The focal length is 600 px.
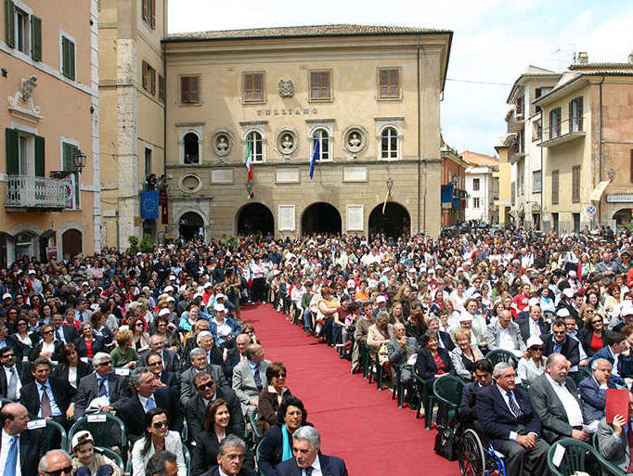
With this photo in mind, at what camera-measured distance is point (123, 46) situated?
27734 mm

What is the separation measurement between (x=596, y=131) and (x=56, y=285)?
26331 mm

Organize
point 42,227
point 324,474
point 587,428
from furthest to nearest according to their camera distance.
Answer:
point 42,227 > point 587,428 > point 324,474

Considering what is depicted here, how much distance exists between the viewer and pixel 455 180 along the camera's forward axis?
5691 cm

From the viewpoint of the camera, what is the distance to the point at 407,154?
31875 mm

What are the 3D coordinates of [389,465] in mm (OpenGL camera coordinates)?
(834, -2602, -6836)

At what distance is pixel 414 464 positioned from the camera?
6867mm

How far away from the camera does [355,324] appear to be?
1105cm

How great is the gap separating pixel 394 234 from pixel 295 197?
667 centimetres

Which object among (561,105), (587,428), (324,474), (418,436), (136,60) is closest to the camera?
(324,474)

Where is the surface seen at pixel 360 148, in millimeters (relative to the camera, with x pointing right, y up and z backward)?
(2364, 4778, -32031)

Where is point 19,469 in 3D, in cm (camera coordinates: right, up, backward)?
(-265, -208, -535)

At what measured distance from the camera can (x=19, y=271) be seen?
14.6 m

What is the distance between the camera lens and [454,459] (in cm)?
686

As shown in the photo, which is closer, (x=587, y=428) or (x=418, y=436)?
(x=587, y=428)

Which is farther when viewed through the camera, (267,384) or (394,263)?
(394,263)

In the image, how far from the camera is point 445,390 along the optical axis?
7309 millimetres

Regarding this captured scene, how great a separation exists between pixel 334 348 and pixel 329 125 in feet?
69.1

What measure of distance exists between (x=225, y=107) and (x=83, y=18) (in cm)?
1187

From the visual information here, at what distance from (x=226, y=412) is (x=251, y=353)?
197 centimetres

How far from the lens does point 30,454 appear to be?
542 centimetres

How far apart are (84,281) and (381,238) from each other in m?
18.2
